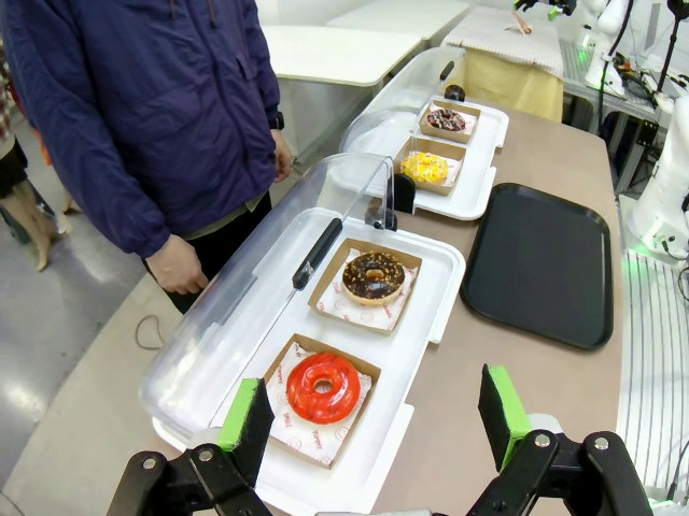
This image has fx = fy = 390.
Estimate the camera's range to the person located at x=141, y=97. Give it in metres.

0.480

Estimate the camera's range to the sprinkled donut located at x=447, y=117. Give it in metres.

0.882

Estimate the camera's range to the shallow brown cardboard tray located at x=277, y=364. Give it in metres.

0.499

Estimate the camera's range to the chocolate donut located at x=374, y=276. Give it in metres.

0.583

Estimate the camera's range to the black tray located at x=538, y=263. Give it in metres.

0.619

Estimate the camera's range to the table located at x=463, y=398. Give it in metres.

0.478

